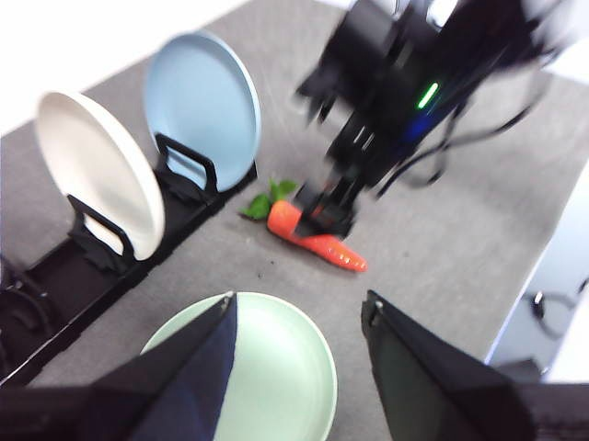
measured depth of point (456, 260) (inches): 20.4
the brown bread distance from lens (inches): no brown bread in this image
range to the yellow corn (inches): not in frame
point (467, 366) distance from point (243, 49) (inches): 34.3
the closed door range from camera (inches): closed door not visible
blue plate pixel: (204, 96)
